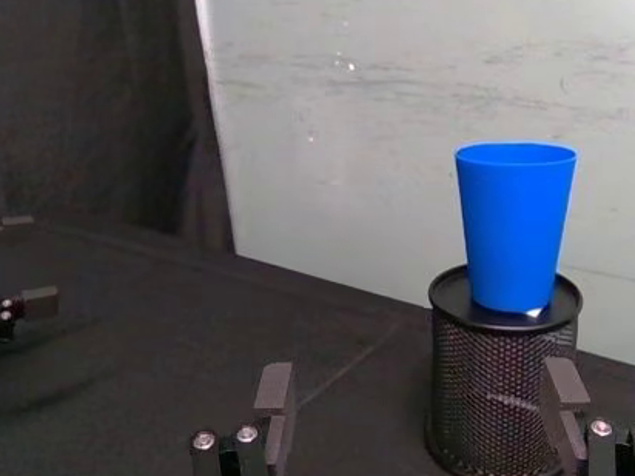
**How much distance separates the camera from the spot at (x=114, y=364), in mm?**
about 487 millimetres

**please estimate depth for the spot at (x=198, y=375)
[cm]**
about 46.3 centimetres

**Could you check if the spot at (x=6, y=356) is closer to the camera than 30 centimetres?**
nope

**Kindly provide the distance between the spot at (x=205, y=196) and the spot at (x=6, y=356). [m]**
about 0.611 metres

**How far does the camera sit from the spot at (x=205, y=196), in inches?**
about 43.1 inches

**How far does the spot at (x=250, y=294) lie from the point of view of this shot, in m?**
about 0.590 metres

